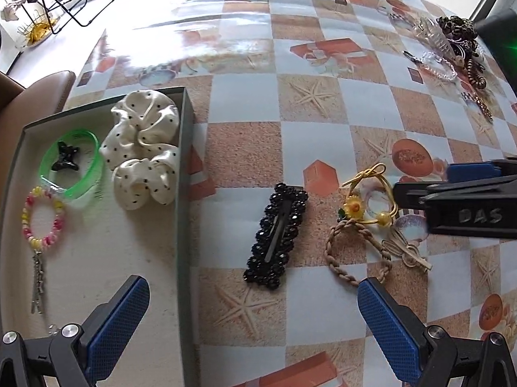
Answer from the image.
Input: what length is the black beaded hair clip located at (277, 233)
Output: About 7.9 cm
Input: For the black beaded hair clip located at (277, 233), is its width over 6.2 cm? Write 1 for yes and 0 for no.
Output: 0
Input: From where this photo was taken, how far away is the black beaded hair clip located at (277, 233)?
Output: About 18.4 cm
